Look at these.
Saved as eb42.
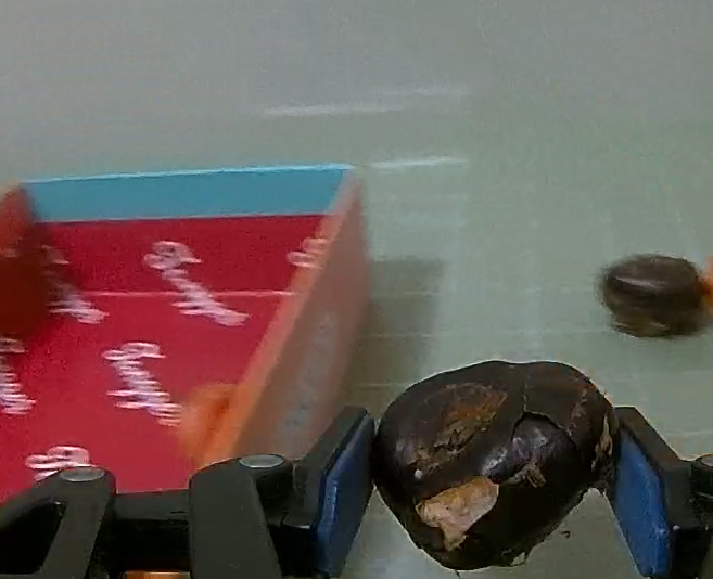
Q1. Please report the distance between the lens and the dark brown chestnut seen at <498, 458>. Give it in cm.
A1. 12.2 centimetres

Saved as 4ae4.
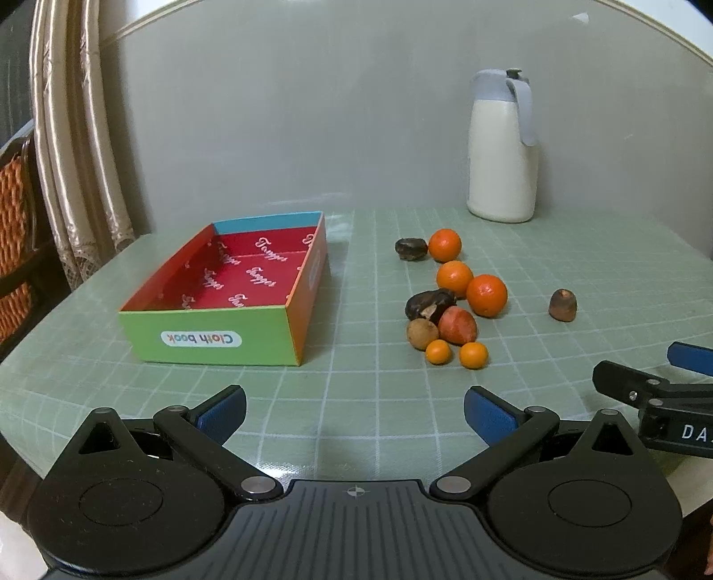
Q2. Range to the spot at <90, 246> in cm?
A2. 57.4 centimetres

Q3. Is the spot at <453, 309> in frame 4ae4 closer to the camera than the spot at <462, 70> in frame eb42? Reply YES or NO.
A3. YES

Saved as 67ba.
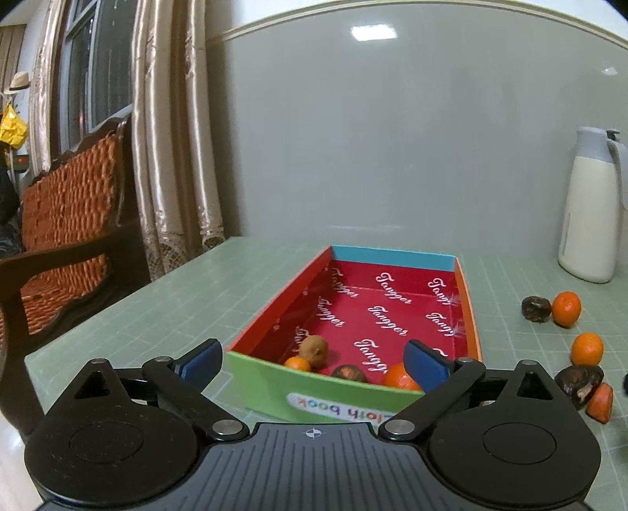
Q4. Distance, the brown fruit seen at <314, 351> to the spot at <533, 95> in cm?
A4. 59.2 centimetres

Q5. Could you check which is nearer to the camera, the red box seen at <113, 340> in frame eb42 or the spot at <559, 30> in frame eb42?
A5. the red box seen at <113, 340> in frame eb42

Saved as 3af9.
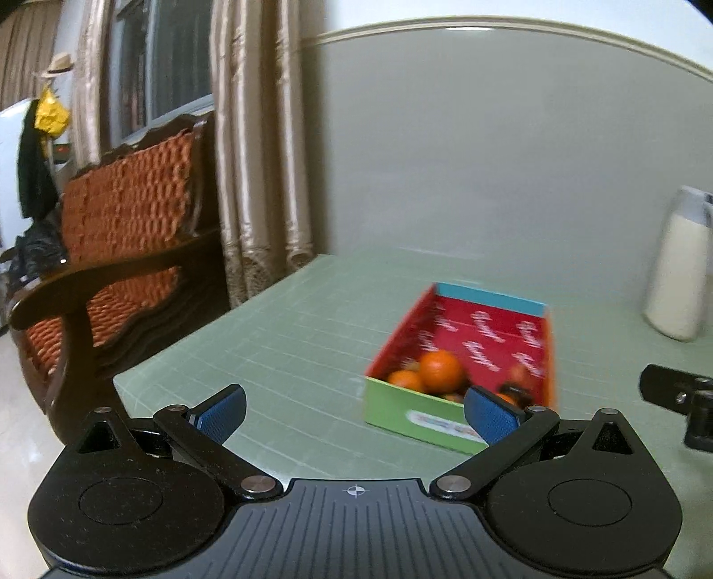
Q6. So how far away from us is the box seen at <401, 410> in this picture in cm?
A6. 27.1 centimetres

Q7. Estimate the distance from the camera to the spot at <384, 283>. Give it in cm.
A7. 60.1 centimetres

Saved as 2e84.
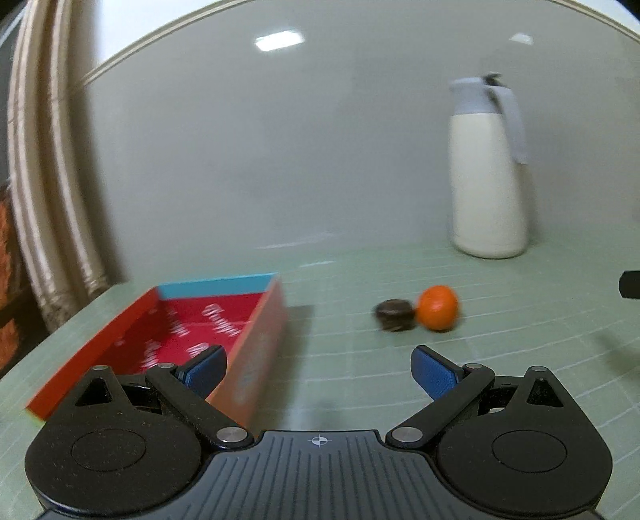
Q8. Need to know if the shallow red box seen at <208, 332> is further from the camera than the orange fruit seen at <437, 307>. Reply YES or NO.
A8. YES

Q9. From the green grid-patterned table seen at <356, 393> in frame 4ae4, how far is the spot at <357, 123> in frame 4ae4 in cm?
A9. 52.2 centimetres

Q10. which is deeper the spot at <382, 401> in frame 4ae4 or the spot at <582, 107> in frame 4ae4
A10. the spot at <582, 107> in frame 4ae4

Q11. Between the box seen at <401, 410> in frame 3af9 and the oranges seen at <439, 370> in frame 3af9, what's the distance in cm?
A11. 5.0 centimetres

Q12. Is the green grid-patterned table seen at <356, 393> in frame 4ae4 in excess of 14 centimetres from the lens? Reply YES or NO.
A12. YES

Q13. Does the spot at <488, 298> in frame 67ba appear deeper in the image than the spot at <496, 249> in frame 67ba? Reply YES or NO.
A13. NO

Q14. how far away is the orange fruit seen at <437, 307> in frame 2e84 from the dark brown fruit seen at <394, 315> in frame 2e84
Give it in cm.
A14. 4.0 centimetres

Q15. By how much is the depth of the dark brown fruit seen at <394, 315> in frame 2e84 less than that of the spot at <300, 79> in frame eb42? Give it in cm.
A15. 29.1 centimetres

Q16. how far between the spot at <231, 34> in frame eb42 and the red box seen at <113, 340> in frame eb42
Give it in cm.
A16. 29.7 centimetres

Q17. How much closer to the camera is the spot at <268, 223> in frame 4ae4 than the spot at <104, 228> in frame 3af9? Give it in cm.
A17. 57.6 centimetres

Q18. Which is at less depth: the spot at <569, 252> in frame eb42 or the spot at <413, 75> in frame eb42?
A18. the spot at <569, 252> in frame eb42

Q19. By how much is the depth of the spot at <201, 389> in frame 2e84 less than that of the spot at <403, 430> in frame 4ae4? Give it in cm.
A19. 9.7 centimetres

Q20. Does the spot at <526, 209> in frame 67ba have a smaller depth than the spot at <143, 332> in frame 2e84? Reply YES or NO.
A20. NO

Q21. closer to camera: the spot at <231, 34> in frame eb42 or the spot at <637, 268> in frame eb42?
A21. the spot at <637, 268> in frame eb42

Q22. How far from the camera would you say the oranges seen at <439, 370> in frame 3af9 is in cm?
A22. 28.9 centimetres

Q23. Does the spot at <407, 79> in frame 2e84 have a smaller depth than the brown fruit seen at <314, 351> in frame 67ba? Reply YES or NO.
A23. NO

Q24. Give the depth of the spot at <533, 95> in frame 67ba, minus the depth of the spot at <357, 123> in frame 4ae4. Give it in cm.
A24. -19.7 centimetres

